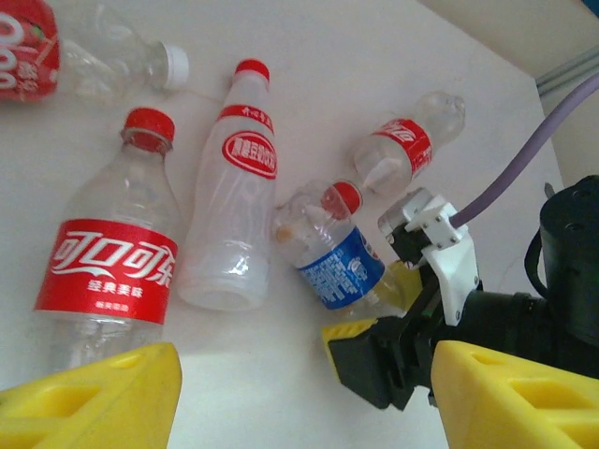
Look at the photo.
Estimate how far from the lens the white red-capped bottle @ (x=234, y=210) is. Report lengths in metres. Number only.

0.241

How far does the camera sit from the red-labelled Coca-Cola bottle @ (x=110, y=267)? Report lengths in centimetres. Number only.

17.6

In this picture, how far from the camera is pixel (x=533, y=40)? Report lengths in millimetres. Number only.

668

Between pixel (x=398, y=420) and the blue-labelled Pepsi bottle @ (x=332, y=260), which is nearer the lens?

blue-labelled Pepsi bottle @ (x=332, y=260)

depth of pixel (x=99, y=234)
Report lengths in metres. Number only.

0.179

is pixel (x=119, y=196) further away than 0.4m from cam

No.

